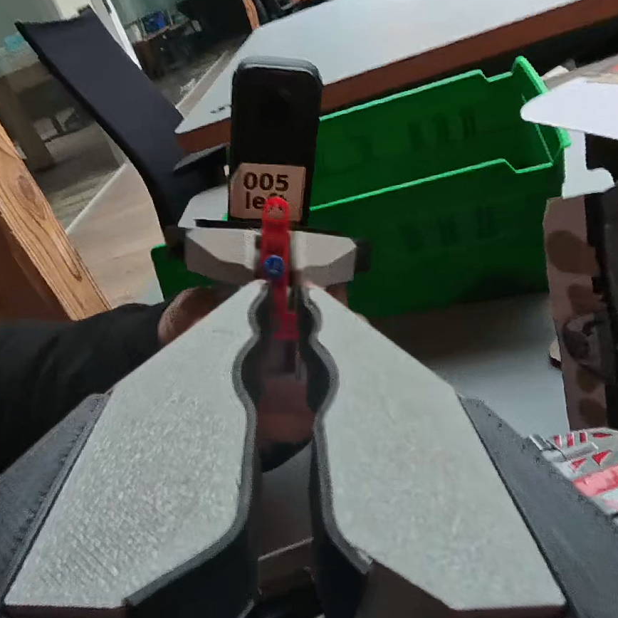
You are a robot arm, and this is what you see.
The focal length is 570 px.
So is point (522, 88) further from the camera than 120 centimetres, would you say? No.
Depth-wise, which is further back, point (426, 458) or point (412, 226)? point (412, 226)
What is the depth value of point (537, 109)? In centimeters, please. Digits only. 27.5
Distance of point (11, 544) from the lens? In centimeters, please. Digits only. 6.8
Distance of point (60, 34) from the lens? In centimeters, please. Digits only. 128.7
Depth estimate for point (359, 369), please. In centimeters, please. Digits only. 10.3
